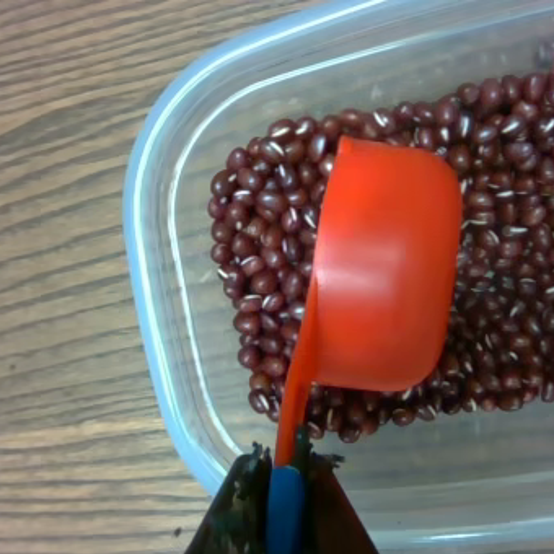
Q: how far away is the orange scoop from the camera in this shot
In cm, please. Answer in JSON.
A: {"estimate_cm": 10.9}
Q: Is the orange scoop positioned to the left or right of the gripper in this frame? Answer in JSON.
A: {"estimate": "right"}
